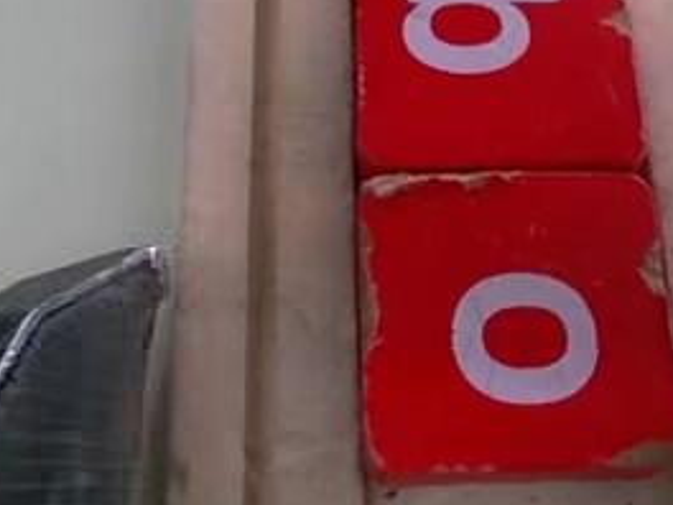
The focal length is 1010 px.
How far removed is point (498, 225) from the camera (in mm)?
100

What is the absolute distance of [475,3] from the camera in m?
0.11

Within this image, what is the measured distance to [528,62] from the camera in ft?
0.36

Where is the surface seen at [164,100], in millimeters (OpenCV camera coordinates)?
(-20, -18, 120)

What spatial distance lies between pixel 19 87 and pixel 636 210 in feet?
0.24

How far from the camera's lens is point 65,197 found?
4.53 inches

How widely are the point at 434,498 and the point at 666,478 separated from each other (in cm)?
2.3

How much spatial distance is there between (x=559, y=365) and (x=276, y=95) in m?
0.05

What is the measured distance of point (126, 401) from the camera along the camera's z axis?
88mm

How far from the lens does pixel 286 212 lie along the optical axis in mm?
110

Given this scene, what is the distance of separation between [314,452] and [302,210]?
27 millimetres

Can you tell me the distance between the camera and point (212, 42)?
12.0 centimetres

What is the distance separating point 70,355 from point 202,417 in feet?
0.09

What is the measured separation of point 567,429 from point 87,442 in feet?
0.14

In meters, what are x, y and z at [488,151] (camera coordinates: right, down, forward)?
(0.016, -0.011, 0.104)

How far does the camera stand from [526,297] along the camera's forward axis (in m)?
0.10

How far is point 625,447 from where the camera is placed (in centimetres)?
9.1

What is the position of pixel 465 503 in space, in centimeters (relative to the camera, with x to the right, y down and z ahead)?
(1.3, 2.4, 9.7)
